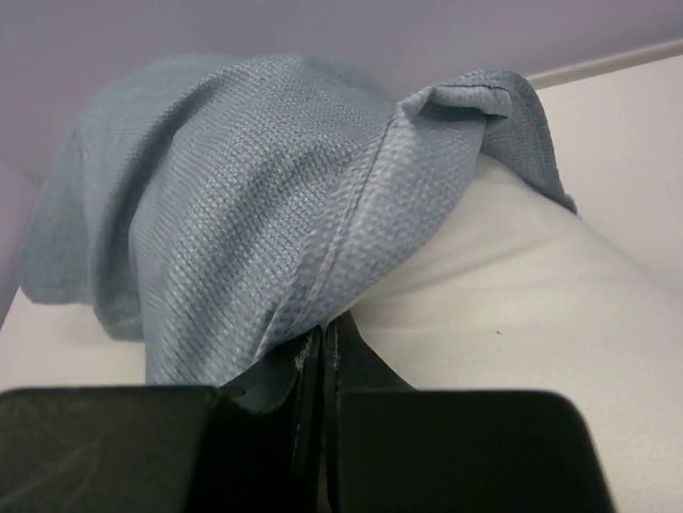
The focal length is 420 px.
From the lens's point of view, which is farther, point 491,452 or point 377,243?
point 377,243

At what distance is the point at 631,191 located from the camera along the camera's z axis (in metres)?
0.438

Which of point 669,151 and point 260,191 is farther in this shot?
point 669,151

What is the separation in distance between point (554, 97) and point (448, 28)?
0.164 meters

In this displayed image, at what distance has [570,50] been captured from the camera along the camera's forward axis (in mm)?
549

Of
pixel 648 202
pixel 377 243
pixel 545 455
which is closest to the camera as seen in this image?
pixel 545 455

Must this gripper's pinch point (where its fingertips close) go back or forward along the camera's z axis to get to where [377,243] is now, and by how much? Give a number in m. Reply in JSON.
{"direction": "back", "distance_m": 0.029}

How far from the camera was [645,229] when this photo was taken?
411mm

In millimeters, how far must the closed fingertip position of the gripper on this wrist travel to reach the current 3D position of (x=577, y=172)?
439

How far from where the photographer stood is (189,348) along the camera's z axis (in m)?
0.125

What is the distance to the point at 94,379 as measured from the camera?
0.530 meters

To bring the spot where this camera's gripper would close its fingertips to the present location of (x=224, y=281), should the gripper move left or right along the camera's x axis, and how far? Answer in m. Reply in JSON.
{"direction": "left", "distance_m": 0.029}

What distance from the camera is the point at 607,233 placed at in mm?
420

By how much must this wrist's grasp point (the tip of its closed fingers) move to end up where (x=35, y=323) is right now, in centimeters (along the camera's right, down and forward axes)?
(-44.3, 8.3, 47.2)

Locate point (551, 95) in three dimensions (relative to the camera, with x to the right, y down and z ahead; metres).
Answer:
(0.281, -0.209, 0.543)

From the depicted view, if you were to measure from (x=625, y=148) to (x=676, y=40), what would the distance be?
0.654 ft

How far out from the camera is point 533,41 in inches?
21.24

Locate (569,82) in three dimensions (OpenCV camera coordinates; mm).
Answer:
(307, -227, 547)

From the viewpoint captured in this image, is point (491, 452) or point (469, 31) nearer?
point (491, 452)

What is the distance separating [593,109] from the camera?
1.675ft

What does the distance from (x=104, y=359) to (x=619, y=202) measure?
0.642 metres

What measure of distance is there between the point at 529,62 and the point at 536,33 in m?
0.040

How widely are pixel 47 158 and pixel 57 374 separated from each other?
40.4 cm

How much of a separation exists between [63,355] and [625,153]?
0.752m

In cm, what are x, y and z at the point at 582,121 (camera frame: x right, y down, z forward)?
(30.0, -16.3, 50.6)

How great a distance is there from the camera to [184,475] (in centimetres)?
3.0

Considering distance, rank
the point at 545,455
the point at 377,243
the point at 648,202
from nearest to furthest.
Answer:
the point at 545,455
the point at 377,243
the point at 648,202
